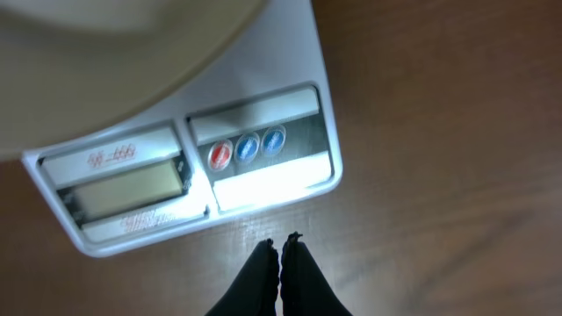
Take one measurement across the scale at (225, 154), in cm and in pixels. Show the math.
Physical size ≈ 15.8 cm
Edges: (69, 236), (327, 79)
Size in pixels = √((327 − 69)² + (236 − 79)²) = 302 px
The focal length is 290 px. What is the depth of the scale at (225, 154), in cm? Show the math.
Depth = focal length × physical size / size in pixels = 290 × 15.8 / 302 = 15.2 cm
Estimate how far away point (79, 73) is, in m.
0.105
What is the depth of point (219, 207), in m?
0.157
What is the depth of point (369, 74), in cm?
16.6
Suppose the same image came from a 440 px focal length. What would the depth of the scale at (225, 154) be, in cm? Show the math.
Depth = focal length × physical size / size in pixels = 440 × 15.8 / 302 = 23.0 cm
